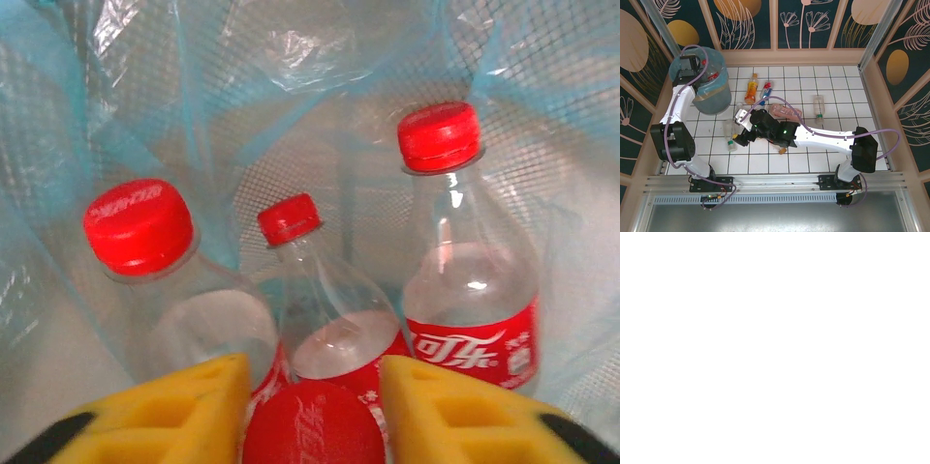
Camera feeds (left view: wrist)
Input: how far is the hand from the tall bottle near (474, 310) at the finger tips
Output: 9.3 centimetres in a straight line.
